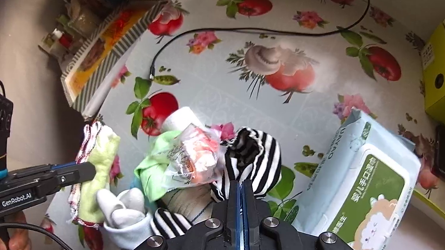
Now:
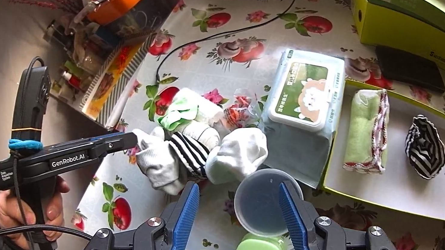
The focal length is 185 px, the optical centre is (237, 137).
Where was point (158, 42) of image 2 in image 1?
[164, 17]
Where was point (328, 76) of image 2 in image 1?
[401, 195]
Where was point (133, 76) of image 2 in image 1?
[123, 57]
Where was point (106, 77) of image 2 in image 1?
[98, 44]
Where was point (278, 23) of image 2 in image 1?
[338, 42]
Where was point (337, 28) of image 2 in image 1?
[405, 79]
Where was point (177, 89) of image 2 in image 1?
[175, 101]
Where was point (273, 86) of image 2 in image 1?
[329, 185]
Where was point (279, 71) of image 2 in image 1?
[343, 159]
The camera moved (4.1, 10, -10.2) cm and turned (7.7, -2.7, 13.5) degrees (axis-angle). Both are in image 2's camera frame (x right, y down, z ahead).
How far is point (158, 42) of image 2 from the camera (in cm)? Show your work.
In image 1: (164, 17)
Lens distortion: too large to triangulate
Depth: about 39.8 cm
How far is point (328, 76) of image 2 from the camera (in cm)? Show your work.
In image 1: (401, 195)
Lens distortion: too large to triangulate
Depth: about 19.2 cm
